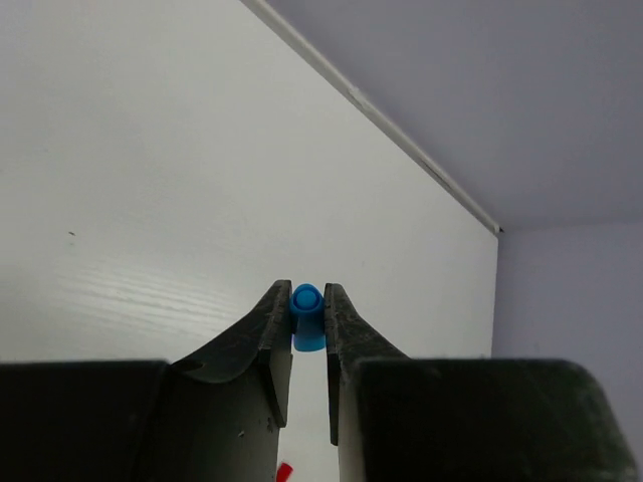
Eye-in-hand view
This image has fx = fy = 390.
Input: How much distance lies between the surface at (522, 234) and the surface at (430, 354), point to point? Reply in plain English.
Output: Around 42.4 cm, point to point.
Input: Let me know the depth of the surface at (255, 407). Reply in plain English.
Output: I'd estimate 6.7 cm.
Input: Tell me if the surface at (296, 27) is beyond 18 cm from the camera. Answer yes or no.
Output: Yes.
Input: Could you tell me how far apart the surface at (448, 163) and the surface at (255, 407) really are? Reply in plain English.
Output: The distance is about 64.9 cm.
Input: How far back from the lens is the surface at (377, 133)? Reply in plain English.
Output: It's roughly 54.0 cm from the lens.
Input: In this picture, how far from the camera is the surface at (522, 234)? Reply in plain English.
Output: The depth is 86.3 cm.
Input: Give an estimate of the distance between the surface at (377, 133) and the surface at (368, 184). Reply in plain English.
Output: approx 8.0 cm
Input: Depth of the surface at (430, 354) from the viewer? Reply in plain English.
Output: The surface at (430, 354) sits about 60.5 cm away.
